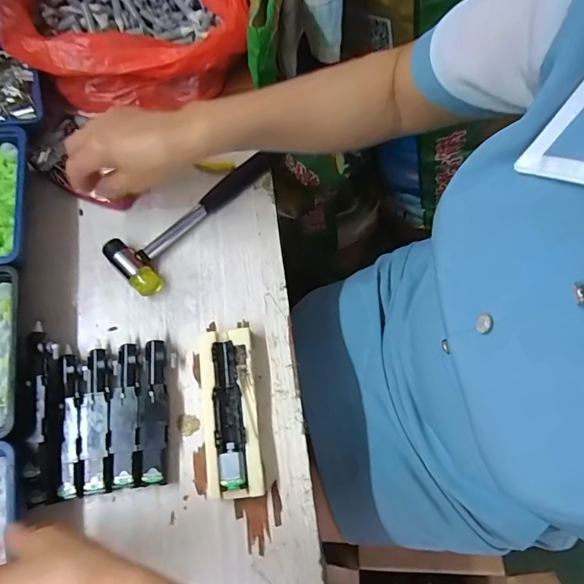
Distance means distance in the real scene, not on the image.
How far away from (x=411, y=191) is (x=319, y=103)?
23.76 inches

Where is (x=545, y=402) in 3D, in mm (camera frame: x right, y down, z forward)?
(132, 58, 230)

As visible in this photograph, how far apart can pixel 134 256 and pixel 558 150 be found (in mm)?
338

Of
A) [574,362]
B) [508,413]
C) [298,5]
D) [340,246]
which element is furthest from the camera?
[340,246]

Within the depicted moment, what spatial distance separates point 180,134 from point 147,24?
0.815 ft

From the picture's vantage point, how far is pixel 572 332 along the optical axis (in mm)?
226

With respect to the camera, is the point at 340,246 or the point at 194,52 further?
the point at 340,246

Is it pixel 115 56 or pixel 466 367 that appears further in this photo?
pixel 115 56

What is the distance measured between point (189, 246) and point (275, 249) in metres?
0.09

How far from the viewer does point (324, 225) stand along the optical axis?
3.069 feet

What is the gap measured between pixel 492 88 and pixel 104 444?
39.0 centimetres

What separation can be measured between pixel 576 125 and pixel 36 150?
1.570 ft

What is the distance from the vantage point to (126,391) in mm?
363

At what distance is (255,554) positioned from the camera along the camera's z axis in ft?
1.10

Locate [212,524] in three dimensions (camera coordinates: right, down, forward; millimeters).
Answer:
(-66, 192, 346)

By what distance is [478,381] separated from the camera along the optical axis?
26.7 cm

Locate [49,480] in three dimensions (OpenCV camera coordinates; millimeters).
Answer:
(-198, 154, 340)

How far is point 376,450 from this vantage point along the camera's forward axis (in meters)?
0.46

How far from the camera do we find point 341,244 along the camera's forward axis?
103.7 centimetres

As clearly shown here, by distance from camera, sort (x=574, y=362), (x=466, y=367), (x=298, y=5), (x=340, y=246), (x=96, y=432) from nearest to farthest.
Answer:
1. (x=574, y=362)
2. (x=466, y=367)
3. (x=96, y=432)
4. (x=298, y=5)
5. (x=340, y=246)

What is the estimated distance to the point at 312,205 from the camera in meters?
0.79

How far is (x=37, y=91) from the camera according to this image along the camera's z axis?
45.7cm

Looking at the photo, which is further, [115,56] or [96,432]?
[115,56]
